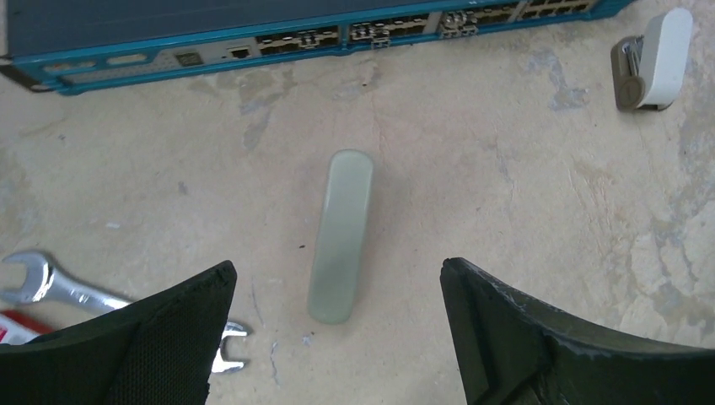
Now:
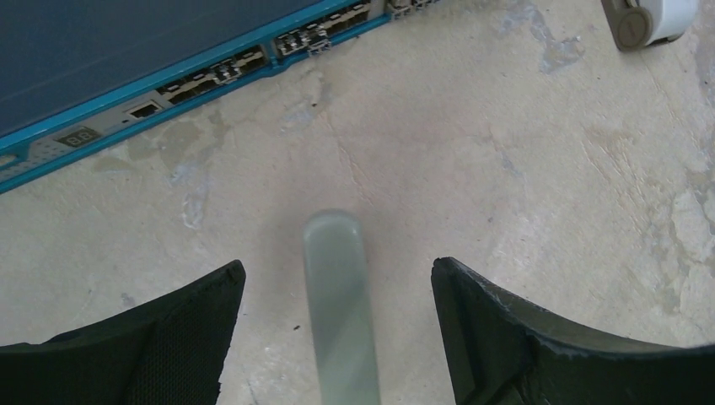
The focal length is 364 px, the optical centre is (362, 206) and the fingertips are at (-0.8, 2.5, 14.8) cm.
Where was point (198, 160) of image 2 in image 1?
[265, 101]
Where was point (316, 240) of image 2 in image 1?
[341, 166]
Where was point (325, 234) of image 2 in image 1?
[349, 163]
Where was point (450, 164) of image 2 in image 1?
[457, 158]
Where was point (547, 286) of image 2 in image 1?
[511, 275]
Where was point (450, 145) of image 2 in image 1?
[461, 143]
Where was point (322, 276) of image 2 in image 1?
[335, 205]
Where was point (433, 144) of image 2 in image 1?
[448, 139]
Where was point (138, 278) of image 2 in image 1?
[195, 174]
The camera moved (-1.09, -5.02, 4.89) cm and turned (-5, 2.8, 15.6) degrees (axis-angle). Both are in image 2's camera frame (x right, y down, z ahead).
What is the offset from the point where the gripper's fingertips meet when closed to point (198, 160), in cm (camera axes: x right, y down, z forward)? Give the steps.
In image 1: (265, 101)
Lens distortion: small
Corrected for the turn = (265, 101) rotated by (5, -2.8, -15.6) degrees = (213, 98)
Shift in y = 98 − 160 = -62 px
Pixels from centre = 98 − 206 = -108 px
Depth = (focal length × move down − pixels from centre × move ahead) ÷ shift = (364 × (-5.02) − (-108) × 4.89) ÷ (-62) = (-1827.28 − (-528.12)) ÷ (-62) = -1299.16 ÷ (-62) = 21.0 cm
Right of the camera = (x − centre x) × depth ÷ focal length = (198 − 362) × 21.0 ÷ 364 = -9.5 cm
Down from the camera = (y − centre y) × depth ÷ focal length = (160 − 206) × 21.0 ÷ 364 = -2.7 cm
From the fingertips = (right, down, depth) − fingertips = (-9.5, -2.7, 21.0) − (-0.8, 2.5, 14.8) = (-8.7, -5.2, 6.2) cm
Between the fingers? no
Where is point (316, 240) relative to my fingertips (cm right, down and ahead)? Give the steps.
In image 1: (341, 166)
Lens distortion: small
Corrected for the turn = (341, 166) rotated by (5, -2.8, -15.6) degrees = (308, 143)
Shift in y = 143 − 240 = -97 px
Pixels from centre = 143 − 206 = -63 px
Depth = (focal length × move down − pixels from centre × move ahead) ÷ shift = (364 × (-5.02) − (-63) × 4.89) ÷ (-97) = (-1827.28 − (-308.07)) ÷ (-97) = -1519.21 ÷ (-97) = 15.7 cm
Right of the camera = (x − centre x) × depth ÷ focal length = (316 − 362) × 15.7 ÷ 364 = -2.0 cm
Down from the camera = (y − centre y) × depth ÷ focal length = (240 − 206) × 15.7 ÷ 364 = 1.5 cm
From the fingertips = (right, down, depth) − fingertips = (-2.0, 1.5, 15.7) − (-0.8, 2.5, 14.8) = (-1.2, -1.0, 0.9) cm
Between the fingers? maybe
